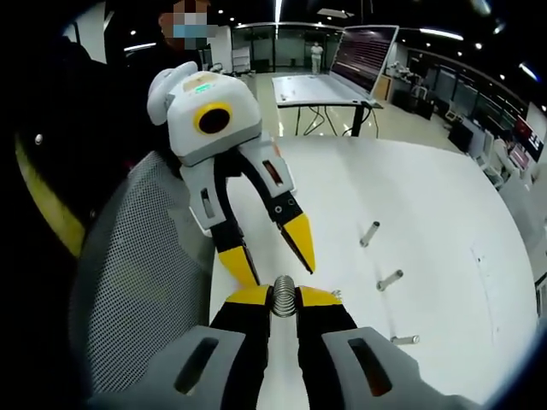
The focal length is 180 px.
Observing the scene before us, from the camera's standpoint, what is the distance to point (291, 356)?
0.175m

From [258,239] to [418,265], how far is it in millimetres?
293

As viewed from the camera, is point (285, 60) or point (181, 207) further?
point (285, 60)

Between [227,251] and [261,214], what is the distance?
7.70 inches

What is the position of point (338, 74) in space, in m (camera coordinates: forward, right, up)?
(0.499, 0.210, 0.484)

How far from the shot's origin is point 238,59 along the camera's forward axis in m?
4.063

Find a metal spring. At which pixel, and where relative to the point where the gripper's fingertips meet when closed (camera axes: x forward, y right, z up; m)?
(284, 295), offset (-0.017, -0.001, 0.005)

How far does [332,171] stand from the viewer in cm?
40.7

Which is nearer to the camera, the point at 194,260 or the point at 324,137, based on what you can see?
the point at 194,260

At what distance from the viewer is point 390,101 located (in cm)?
331.8

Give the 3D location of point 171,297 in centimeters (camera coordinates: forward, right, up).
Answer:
(19.3, -14.9, -12.3)

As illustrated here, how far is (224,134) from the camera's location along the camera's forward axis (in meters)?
0.125

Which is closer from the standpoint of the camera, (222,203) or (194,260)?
(222,203)

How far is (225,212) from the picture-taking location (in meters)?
0.143

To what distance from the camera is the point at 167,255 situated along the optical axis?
0.693 ft

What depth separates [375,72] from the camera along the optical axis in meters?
0.308

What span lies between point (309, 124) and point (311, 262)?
250.9cm

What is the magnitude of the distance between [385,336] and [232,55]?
6.355 m
